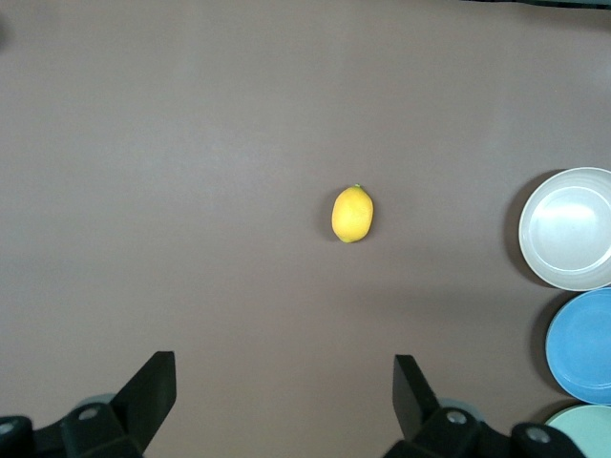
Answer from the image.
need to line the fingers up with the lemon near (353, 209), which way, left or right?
right
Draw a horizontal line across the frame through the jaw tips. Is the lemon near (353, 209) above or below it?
above
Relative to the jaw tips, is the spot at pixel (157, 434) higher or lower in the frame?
lower
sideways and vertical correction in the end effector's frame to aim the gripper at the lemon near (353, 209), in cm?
right 7.8 centimetres / up 6.3 centimetres
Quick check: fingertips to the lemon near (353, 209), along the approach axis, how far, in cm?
40.2 centimetres
